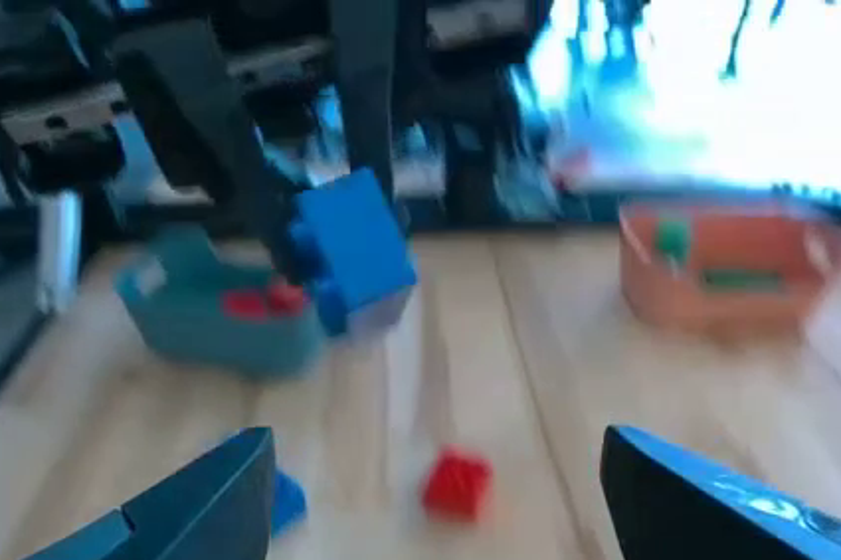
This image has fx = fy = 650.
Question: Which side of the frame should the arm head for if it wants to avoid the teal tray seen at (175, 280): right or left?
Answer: Right.

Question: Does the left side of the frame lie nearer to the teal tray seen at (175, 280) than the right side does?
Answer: Yes.

